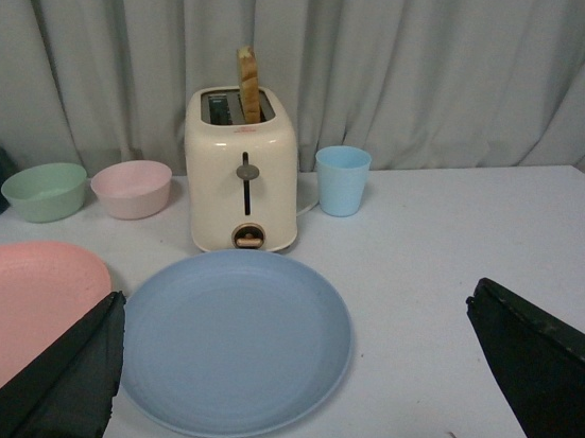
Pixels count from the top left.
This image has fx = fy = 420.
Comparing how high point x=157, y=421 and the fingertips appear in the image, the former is lower.
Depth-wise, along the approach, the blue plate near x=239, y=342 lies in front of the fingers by 211 mm.
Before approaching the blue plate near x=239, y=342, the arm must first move 15 mm to the left and 257 mm down.
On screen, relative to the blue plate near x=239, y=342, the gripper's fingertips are higher.
